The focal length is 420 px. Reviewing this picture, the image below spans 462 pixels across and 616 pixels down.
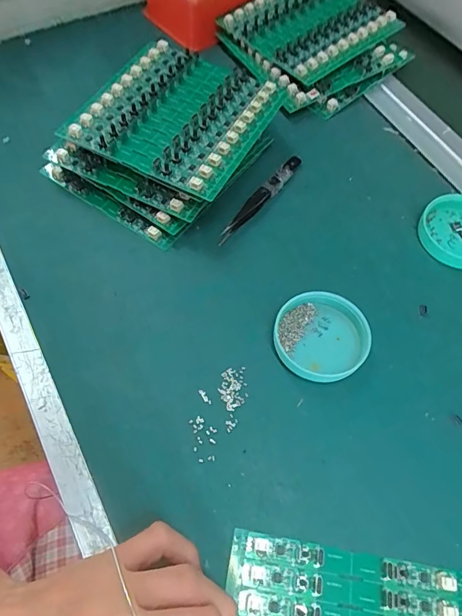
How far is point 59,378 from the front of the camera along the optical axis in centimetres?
27.6

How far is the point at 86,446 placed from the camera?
0.840 ft

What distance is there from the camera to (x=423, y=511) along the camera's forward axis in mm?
245

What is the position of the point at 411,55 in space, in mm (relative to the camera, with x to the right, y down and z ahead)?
(190, -264, 475)

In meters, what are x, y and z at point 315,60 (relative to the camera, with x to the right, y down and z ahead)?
(0.083, -0.240, 0.440)

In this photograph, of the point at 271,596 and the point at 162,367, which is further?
the point at 162,367

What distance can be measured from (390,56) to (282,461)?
0.422 metres

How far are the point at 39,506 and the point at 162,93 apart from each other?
377 mm

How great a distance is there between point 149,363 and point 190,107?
0.225m

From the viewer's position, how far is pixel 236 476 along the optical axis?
250 millimetres

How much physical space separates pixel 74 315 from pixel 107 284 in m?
0.033

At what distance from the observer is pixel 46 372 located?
276 mm

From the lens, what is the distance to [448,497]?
0.822 feet

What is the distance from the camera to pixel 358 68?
450 mm

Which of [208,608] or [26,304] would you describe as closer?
[208,608]

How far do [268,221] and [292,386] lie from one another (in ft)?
0.483

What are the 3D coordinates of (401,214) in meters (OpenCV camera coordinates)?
(0.145, -0.078, 0.372)

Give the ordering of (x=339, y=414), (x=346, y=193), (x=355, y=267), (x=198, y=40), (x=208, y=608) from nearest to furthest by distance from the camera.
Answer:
(x=208, y=608)
(x=339, y=414)
(x=355, y=267)
(x=346, y=193)
(x=198, y=40)

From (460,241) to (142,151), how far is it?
0.875ft

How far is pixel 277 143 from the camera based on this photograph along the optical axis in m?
0.410

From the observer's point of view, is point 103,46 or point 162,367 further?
point 103,46

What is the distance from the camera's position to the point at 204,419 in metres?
0.266

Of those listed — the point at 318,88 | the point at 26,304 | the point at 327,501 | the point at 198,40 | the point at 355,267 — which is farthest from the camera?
the point at 198,40
